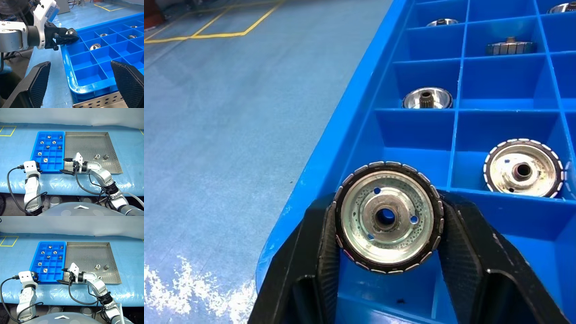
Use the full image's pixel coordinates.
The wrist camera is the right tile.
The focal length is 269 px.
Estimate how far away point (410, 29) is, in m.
0.238
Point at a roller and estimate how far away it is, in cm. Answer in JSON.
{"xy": [389, 216], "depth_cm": 9.5}
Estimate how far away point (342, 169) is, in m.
0.138
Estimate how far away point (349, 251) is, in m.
0.089
